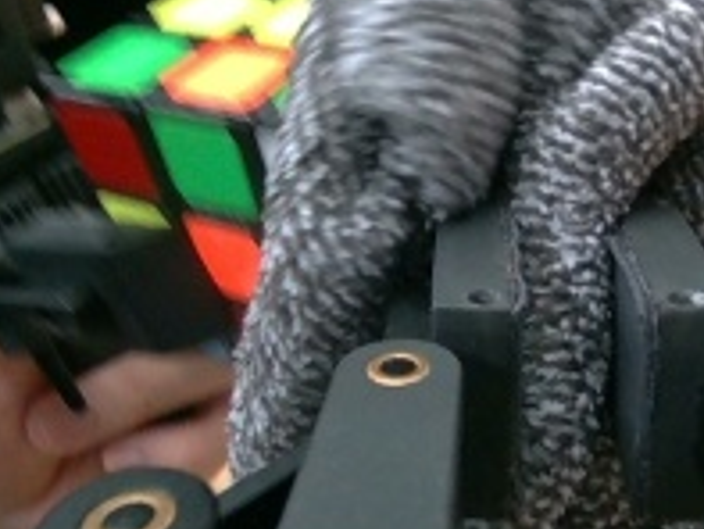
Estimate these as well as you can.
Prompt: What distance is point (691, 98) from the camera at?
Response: 7.9 cm.

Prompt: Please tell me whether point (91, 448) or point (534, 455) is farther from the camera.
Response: Point (91, 448).

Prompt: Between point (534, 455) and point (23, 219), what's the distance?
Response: 15.5 cm.

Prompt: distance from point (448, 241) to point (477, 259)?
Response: 0.5 cm.

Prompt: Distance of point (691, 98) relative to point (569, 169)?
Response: 1.6 cm.

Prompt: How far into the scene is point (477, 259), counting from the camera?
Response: 7.7 cm.

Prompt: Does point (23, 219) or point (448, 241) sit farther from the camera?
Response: Point (23, 219).

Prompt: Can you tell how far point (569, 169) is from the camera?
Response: 8.1 cm.

